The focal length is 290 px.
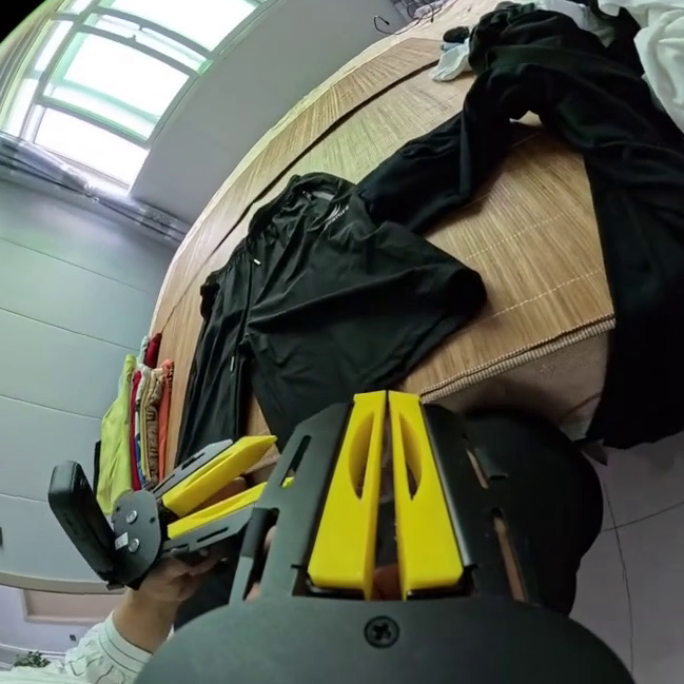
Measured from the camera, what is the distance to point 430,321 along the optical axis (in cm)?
24.4

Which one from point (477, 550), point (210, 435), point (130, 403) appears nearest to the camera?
point (477, 550)

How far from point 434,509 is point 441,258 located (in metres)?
0.242

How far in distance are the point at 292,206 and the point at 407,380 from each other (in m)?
0.480

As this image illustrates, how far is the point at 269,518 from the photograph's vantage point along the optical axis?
2.64 inches

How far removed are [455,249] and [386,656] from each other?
0.291m

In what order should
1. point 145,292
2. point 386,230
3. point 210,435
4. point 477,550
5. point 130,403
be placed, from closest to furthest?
point 477,550 < point 386,230 < point 210,435 < point 130,403 < point 145,292

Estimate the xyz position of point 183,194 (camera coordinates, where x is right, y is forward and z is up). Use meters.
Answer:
(-1.386, 2.297, 1.327)

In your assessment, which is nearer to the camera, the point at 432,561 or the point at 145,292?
the point at 432,561

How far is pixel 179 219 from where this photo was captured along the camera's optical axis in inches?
97.64

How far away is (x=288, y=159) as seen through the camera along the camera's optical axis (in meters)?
0.809

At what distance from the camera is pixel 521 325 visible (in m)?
0.190

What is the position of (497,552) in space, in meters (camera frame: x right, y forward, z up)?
(0.035, 0.048, -0.047)

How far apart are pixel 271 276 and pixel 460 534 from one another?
0.496 m

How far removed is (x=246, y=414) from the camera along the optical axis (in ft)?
1.409

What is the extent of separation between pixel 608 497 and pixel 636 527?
0.100 m

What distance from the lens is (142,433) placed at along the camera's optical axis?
2.319ft

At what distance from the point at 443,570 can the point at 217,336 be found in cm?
62.9

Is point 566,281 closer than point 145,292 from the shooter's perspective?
Yes

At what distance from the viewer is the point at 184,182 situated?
87.10 inches

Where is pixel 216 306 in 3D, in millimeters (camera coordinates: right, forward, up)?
(-293, 674, 92)

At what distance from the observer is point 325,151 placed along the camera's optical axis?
64.4 centimetres

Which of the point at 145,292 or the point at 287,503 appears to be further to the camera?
the point at 145,292
